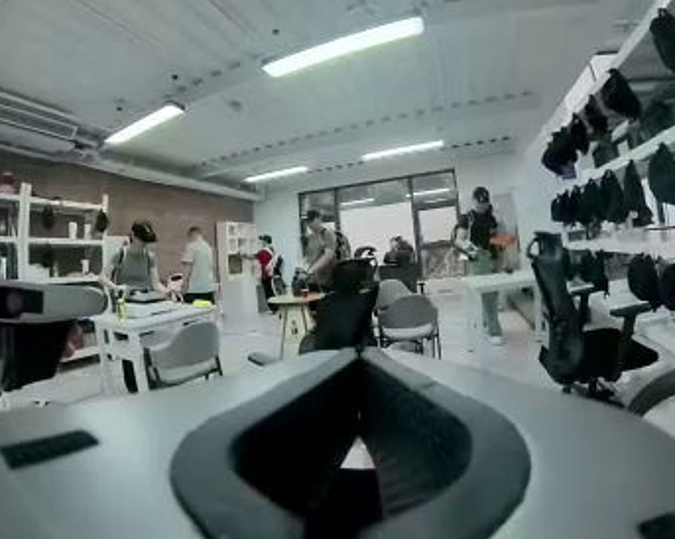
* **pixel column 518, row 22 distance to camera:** 1.6 metres
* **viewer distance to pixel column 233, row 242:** 5.2 metres
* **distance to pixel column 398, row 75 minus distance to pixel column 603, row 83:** 1.7 metres
